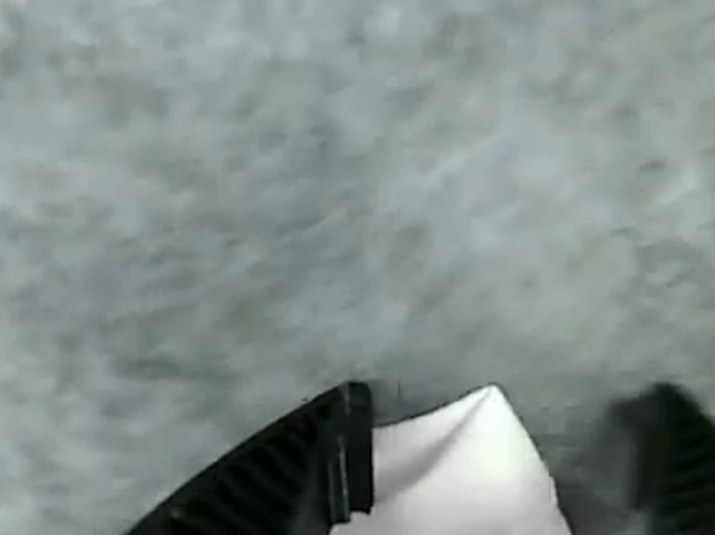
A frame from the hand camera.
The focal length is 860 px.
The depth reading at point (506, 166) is 4.4 inches.
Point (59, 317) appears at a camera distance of 4.9 inches.
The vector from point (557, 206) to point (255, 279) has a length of 1.7 inches.
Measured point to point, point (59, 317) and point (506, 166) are 2.6 inches apart.
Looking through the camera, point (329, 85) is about 4.2 inches away.
